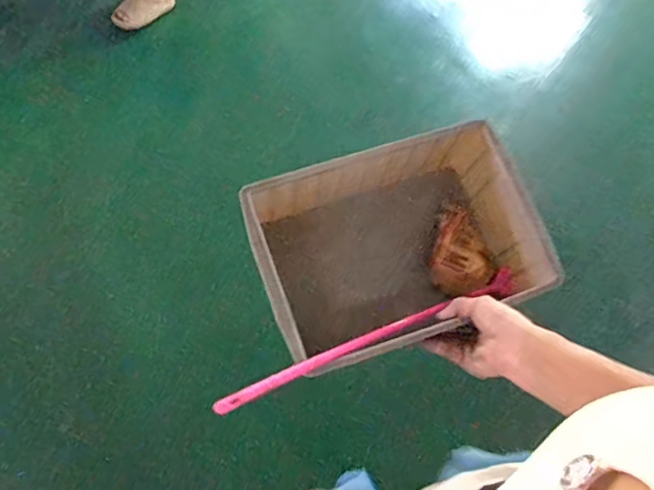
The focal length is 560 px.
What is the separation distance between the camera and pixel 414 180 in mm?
728

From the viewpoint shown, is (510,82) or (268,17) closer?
(510,82)

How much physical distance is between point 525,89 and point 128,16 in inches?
55.45

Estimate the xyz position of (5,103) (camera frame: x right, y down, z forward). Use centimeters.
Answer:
(-108.8, -47.9, 189.5)

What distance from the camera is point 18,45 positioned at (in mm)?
1923

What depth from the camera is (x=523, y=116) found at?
6.786 ft

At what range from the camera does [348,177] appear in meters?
0.71

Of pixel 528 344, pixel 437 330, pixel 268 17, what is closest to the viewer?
pixel 528 344

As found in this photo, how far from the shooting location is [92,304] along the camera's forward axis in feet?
5.24

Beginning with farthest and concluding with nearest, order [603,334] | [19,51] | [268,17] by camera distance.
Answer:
[268,17] → [19,51] → [603,334]

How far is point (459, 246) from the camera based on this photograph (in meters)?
0.64

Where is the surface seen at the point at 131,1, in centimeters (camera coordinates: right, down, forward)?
(-65.8, -82.0, 188.0)

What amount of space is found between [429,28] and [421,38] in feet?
0.18

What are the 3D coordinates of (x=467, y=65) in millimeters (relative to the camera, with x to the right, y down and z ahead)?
(502, -643, 2005)

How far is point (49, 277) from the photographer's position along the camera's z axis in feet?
5.15

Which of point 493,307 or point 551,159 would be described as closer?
point 493,307

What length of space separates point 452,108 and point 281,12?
2.917 ft

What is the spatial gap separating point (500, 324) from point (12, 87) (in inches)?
76.78

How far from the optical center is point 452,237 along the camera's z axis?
638mm

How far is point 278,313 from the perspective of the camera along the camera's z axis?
0.56m

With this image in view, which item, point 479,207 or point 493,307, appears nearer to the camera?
point 493,307

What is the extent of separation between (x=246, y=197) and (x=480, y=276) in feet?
0.92

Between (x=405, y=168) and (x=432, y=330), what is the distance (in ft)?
0.78
